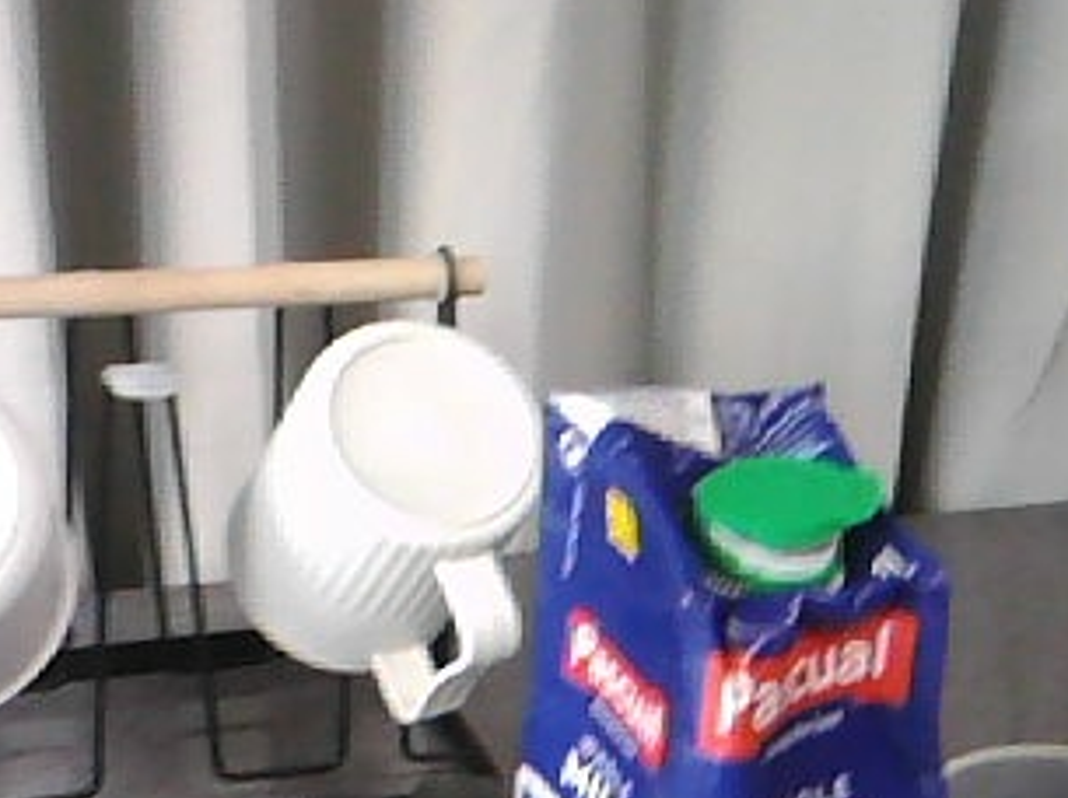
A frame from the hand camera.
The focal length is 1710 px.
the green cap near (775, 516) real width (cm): 2.9
